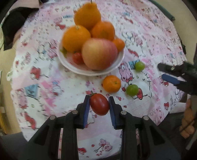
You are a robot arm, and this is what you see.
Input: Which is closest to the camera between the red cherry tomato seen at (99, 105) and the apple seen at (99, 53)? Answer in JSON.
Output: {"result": "red cherry tomato"}
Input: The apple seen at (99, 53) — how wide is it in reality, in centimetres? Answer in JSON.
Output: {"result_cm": 7.8}
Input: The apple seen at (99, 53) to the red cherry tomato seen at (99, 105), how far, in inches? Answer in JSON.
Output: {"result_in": 3.6}
